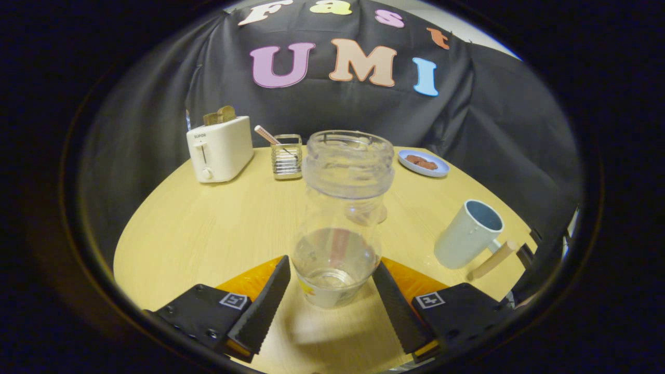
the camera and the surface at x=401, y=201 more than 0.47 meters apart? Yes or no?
No.
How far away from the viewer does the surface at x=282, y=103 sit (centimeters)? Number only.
56.7
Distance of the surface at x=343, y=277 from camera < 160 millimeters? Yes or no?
Yes.
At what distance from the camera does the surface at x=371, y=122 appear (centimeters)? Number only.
69.0
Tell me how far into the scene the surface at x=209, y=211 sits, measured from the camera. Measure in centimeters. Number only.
24.8
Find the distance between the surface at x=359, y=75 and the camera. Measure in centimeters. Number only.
54.8
